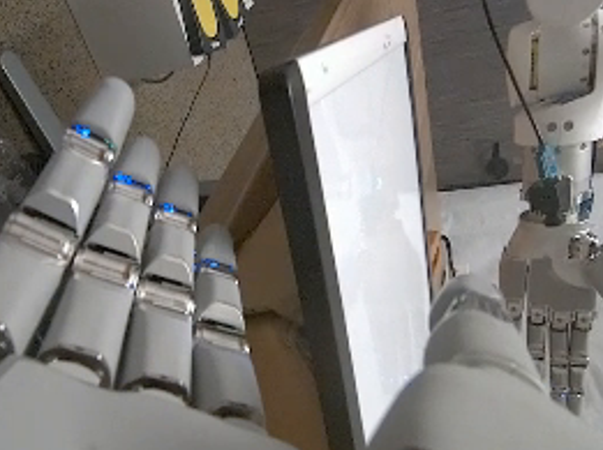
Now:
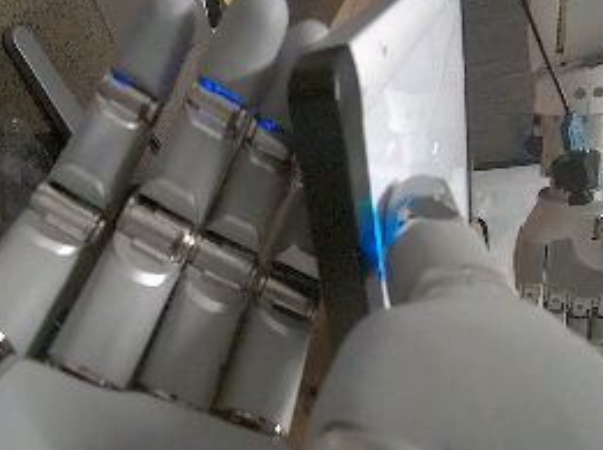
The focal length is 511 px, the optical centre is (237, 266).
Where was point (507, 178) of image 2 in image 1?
[469, 199]
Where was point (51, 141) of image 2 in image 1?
[36, 162]
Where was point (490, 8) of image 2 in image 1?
[449, 42]
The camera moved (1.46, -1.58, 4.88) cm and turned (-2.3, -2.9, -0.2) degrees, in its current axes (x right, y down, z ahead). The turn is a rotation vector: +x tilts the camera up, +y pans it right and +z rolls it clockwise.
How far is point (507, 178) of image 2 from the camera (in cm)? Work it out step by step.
Match in image 1: (469, 199)
Lens distortion: small, but non-square pixels can throw off triangulation
Depth ~ 111.6 cm
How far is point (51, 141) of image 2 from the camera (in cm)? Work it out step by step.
Match in image 1: (36, 162)
Lens distortion: small, but non-square pixels can throw off triangulation
Depth ~ 117.8 cm
